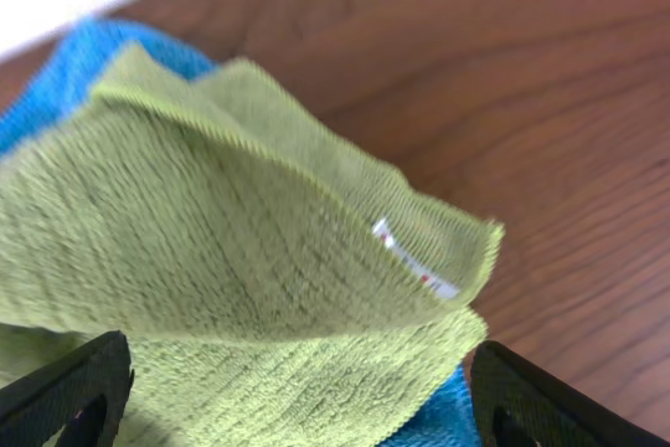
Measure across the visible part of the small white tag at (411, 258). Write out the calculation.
Actual span ≈ 3.8 cm
Endpoints: (375, 223), (452, 297)
Span in pixels = √((452 - 375)² + (297 - 223)²) = 107 px
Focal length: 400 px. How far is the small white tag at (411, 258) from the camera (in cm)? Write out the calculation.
Distance = focal length × actual span / span in pixels = 400 × 3.8 / 107 = 14.2 cm
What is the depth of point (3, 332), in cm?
12.4
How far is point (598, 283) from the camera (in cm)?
16.9
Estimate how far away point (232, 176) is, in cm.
13.8
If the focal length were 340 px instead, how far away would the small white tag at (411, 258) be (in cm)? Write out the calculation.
Distance = focal length × actual span / span in pixels = 340 × 3.8 / 107 = 12.1 cm
